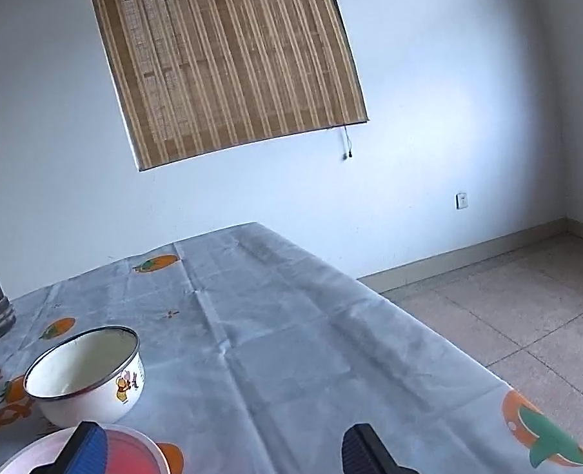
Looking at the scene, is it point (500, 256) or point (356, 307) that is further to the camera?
point (500, 256)

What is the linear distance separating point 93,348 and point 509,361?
165.9cm

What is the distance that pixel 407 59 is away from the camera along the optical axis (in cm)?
207.7

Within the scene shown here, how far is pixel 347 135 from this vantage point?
6.719 ft

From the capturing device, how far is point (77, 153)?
5.304ft

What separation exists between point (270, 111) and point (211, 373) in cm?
175.7

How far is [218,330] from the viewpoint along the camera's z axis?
38.9cm

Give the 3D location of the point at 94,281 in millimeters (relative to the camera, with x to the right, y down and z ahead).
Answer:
(-350, 70, 644)

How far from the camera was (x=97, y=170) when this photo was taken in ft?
5.46

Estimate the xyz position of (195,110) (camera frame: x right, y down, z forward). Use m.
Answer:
(-0.432, -0.620, 1.800)

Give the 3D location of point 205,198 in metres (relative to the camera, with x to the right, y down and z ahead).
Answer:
(-0.404, -0.191, 1.870)

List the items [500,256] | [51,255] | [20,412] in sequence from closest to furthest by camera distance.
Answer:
[20,412]
[51,255]
[500,256]

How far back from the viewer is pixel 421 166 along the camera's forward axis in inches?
87.67

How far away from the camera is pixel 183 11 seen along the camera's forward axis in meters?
1.68

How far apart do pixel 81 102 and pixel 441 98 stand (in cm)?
194.5

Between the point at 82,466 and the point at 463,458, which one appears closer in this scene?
the point at 82,466

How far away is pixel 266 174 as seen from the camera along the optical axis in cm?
194.8

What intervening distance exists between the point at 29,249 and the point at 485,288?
8.070 ft

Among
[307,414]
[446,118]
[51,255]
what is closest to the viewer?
[307,414]

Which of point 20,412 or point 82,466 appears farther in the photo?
point 20,412

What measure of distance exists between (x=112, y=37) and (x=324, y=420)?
1935mm

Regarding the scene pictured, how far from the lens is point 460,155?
7.570 ft

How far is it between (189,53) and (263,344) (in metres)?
1.76
